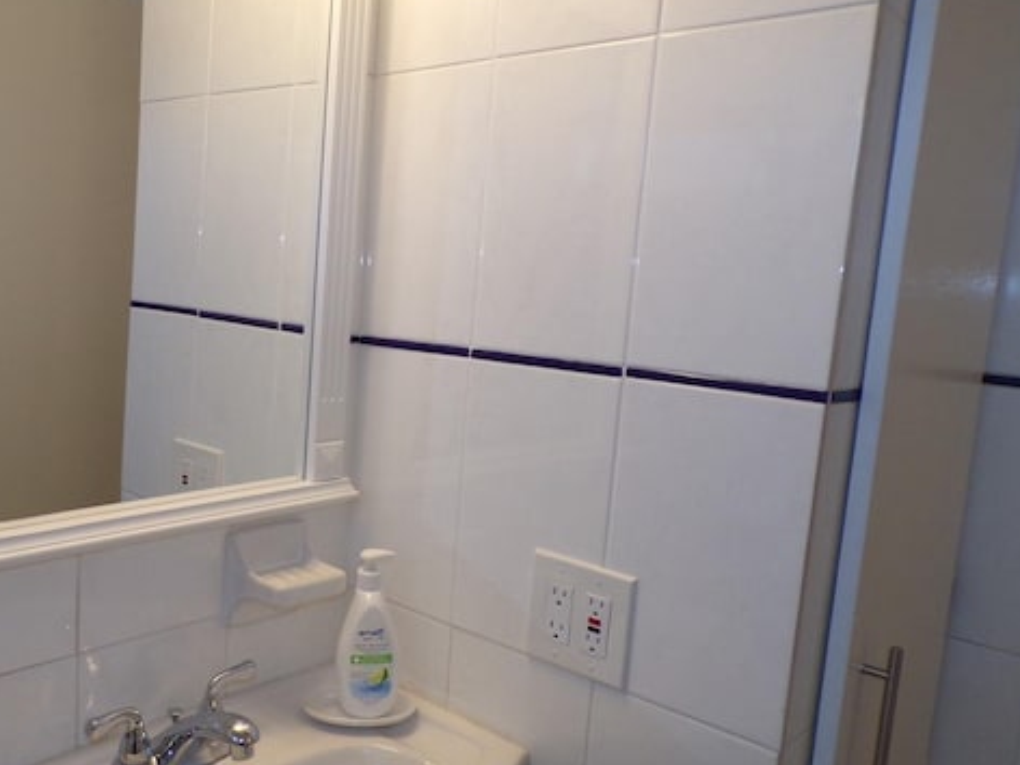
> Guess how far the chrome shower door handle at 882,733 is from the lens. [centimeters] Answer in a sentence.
The chrome shower door handle at 882,733 lies at roughly 112.5 centimetres from the camera.
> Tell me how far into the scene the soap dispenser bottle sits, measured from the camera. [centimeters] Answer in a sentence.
The estimated depth of the soap dispenser bottle from the camera is 119.3 centimetres.
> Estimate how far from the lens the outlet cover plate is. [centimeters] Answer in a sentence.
The image puts the outlet cover plate at a depth of 111.8 centimetres.
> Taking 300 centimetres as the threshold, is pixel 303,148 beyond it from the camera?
no
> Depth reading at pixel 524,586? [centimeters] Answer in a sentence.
In this image, the depth of pixel 524,586 is roughly 117.1 centimetres.
